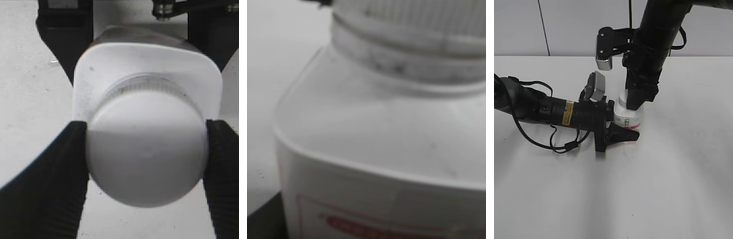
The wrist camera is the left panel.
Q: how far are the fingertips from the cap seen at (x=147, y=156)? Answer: roughly 0.015 metres
